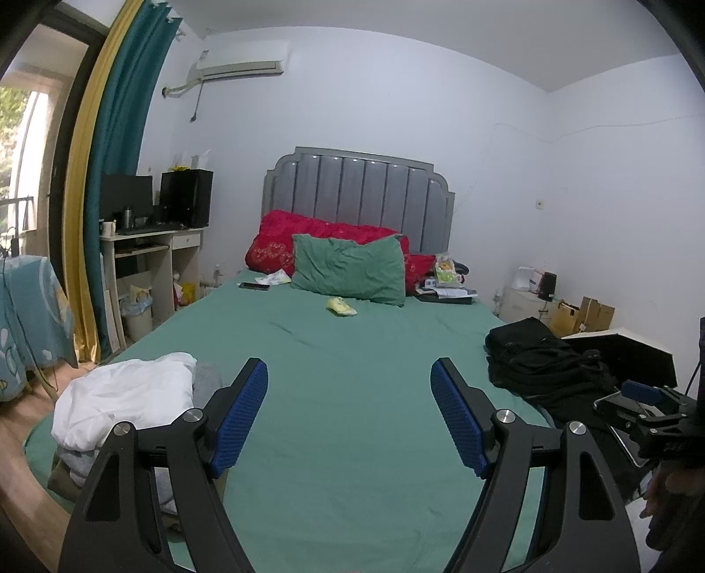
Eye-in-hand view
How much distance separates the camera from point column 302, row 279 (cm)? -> Roughly 139.8 centimetres from the viewpoint.
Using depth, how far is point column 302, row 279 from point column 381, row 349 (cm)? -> Close to 69.5 centimetres.
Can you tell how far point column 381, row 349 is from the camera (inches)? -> Maybe 33.4 inches.
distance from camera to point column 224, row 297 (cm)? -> 109.3 centimetres, roughly.
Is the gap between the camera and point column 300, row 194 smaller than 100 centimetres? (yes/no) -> no
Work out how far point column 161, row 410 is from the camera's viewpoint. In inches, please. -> About 9.5 inches from the camera.
